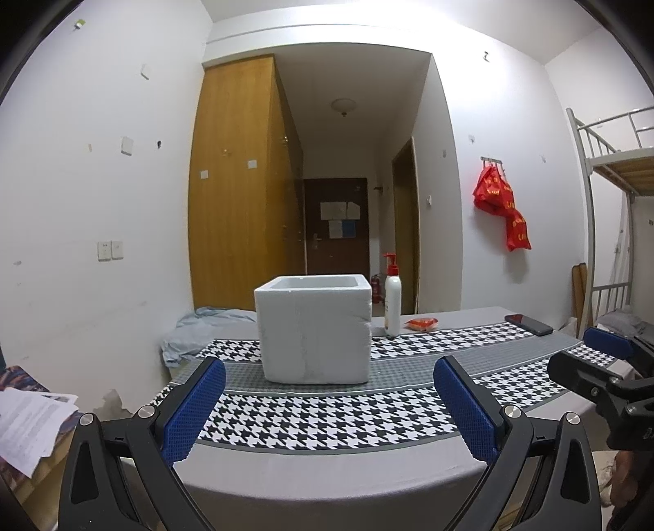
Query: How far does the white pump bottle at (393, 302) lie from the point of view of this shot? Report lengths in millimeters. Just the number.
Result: 588
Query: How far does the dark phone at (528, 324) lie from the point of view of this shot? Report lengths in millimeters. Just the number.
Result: 537
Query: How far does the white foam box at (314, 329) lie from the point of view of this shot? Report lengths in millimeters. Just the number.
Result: 381
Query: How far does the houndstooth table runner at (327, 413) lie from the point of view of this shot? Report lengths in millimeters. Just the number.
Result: 323
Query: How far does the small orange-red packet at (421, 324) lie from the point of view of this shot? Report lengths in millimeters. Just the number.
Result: 620
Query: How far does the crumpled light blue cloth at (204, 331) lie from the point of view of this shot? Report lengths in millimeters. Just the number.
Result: 1333
